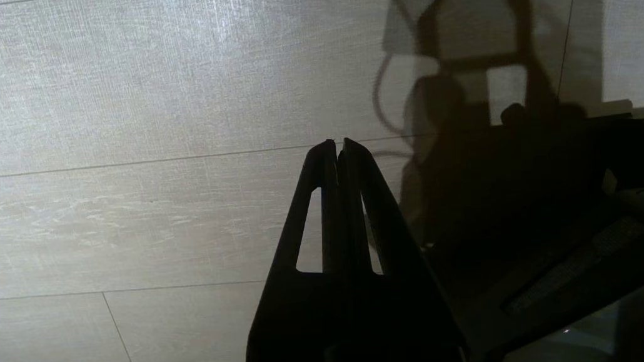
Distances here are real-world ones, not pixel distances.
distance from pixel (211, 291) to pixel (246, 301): 5.2 cm
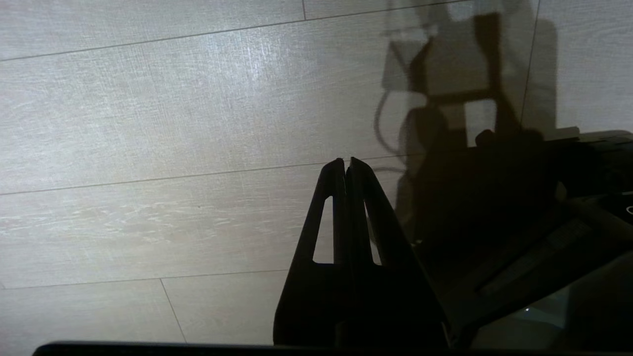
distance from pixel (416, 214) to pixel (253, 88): 31.2 cm
